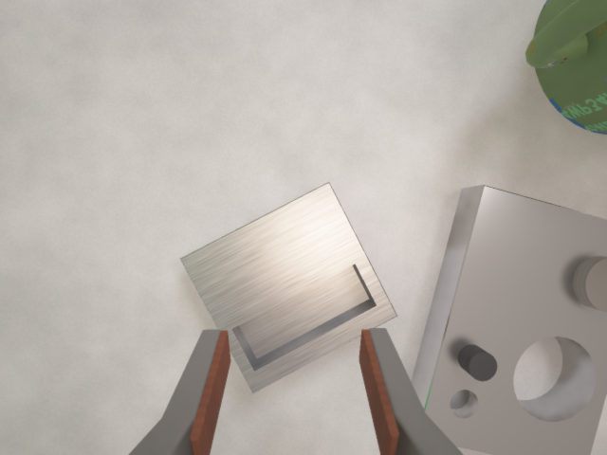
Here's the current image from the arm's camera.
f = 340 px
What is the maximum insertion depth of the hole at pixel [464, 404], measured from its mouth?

0.007 meters

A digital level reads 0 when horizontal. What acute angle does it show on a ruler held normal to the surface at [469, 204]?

0°

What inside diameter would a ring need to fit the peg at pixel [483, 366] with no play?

0.012 meters

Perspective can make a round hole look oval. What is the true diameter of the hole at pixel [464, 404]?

0.013 meters

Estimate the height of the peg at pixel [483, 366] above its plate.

0.009 meters

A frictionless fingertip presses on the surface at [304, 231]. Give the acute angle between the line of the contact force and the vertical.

0°

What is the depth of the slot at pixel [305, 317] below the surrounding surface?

0.012 meters

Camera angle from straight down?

4°

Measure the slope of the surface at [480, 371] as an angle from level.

0°

